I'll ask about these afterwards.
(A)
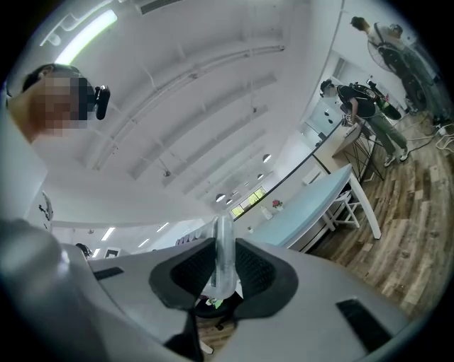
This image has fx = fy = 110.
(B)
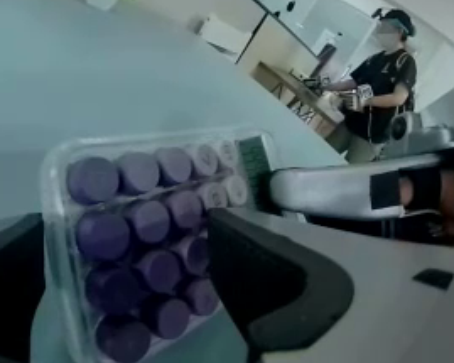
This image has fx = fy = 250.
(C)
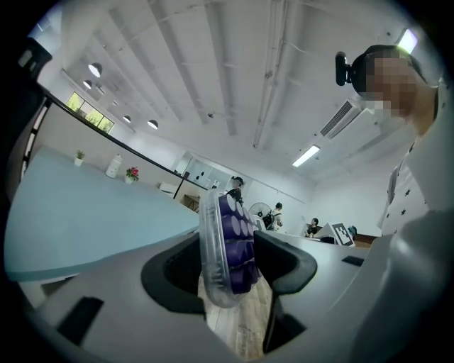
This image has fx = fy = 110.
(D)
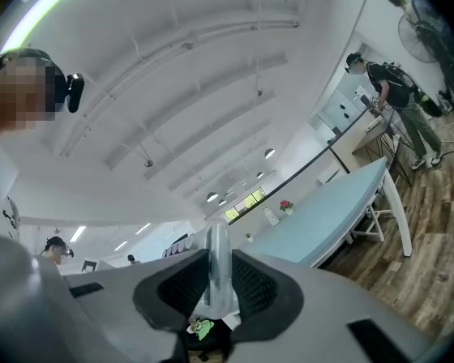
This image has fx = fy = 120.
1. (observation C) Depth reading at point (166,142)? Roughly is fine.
15 feet.
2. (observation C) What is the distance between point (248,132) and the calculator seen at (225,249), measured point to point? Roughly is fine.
14 feet.
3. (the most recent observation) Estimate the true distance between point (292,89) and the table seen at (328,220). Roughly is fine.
15 feet.
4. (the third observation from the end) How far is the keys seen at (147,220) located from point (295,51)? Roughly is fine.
7 feet.
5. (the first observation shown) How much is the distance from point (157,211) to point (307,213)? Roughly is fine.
12 feet.
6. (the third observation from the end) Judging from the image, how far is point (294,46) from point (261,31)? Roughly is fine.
2 feet.
